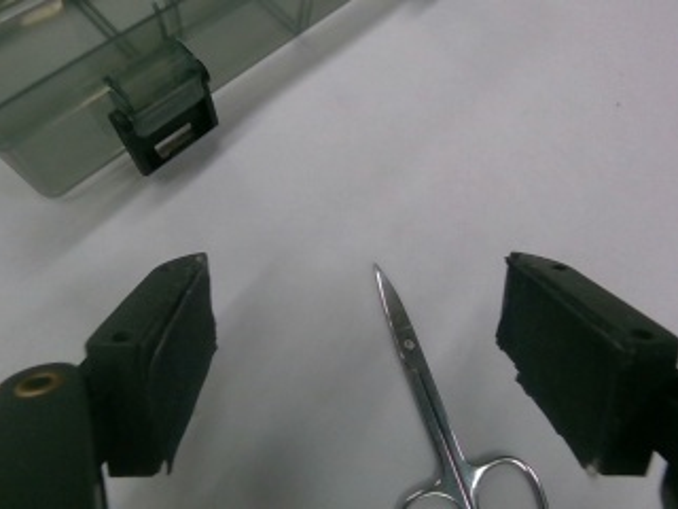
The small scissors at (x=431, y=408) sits 132 mm from the camera.
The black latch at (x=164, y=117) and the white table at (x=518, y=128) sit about 122 mm from each other.
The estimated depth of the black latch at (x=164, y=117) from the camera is 115 mm.
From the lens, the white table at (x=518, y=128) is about 168 mm away.
